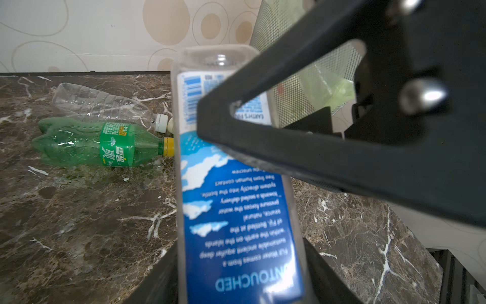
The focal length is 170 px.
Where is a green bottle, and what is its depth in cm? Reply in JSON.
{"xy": [73, 143], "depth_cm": 21.7}
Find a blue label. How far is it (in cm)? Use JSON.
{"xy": [242, 263], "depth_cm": 5.9}
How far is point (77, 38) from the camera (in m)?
0.331
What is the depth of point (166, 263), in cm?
7.0
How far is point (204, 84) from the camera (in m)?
0.079
